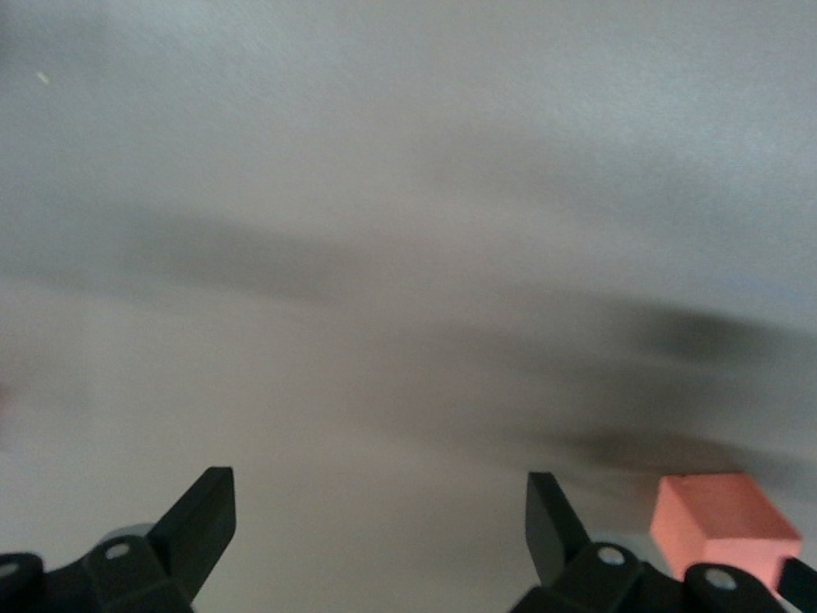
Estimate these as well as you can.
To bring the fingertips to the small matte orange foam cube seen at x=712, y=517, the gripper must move 8.1 inches right, 3.3 inches down and 5.8 inches forward.
